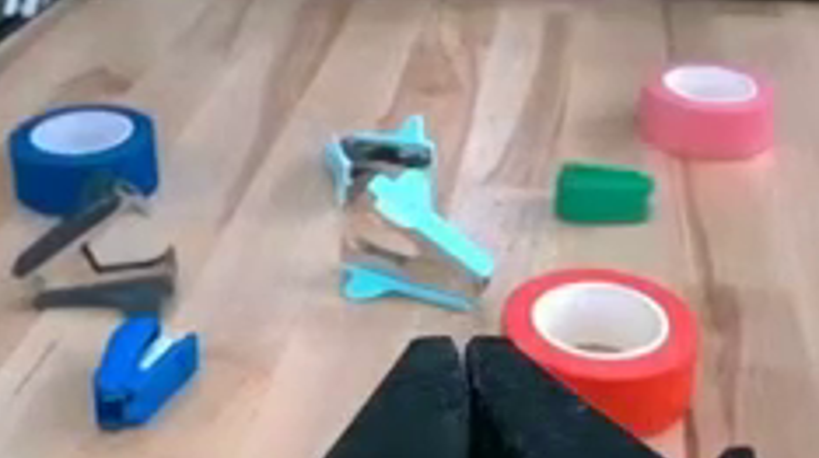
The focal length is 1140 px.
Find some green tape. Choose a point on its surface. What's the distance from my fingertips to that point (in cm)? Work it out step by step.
Where the fingertips would meet: at (485, 408), depth ≈ 10.9 cm
Green tape: at (603, 194), depth ≈ 46.1 cm
Ahead = object depth - fingertip depth = 46.1 - 10.9 = 35.2 cm
Right of the fingertips ≈ 8.2 cm
Down from the fingertips ≈ -2.7 cm
Total distance = √(ahead² + right² + down²) = √(35.2² + 8.2² + (-2.7)²) = 36.2 cm
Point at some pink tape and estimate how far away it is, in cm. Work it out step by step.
Position in the image: (705, 106)
Edge pixels: (642, 113), (771, 113)
Size in the image = 771 - 642 = 129 px
True size ≈ 5.7 cm
Depth = focal length × true size / size in the image = 1140 × 5.7 / 129 = 50.4 cm
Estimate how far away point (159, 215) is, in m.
0.470
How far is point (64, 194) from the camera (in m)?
0.465
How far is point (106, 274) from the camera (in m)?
0.423
